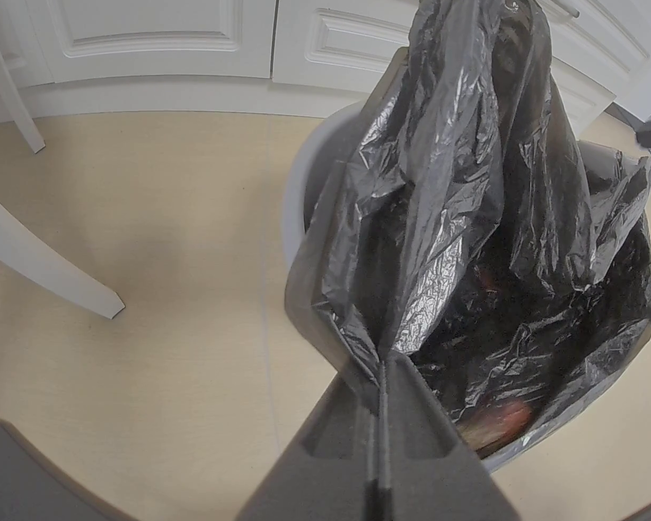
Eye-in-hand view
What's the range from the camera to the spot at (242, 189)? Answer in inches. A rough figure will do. Somewhere near 16 inches.
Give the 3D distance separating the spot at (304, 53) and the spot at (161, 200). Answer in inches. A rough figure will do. Approximately 12 inches.
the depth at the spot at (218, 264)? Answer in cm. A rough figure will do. About 36 centimetres from the camera.
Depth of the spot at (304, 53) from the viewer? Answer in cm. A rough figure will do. Approximately 34 centimetres.
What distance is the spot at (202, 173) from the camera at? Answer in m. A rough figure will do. 0.40 metres or so.
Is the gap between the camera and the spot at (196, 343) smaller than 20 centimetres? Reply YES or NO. NO
